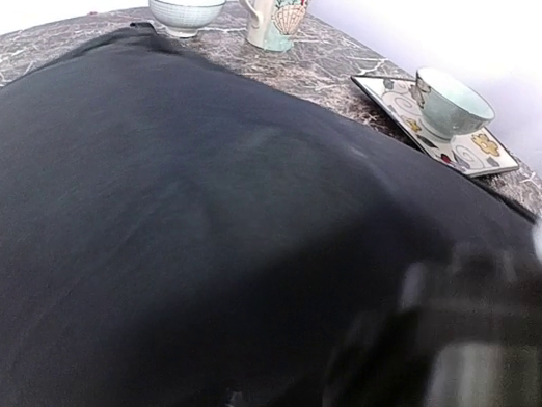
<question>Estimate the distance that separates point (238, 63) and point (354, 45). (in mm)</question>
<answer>304mm.</answer>
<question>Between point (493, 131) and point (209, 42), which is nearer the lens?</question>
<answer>Point (209, 42).</answer>
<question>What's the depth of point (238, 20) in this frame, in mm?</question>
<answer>564mm.</answer>
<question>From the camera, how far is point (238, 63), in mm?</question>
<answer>439mm.</answer>
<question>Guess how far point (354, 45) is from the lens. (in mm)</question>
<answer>629mm.</answer>
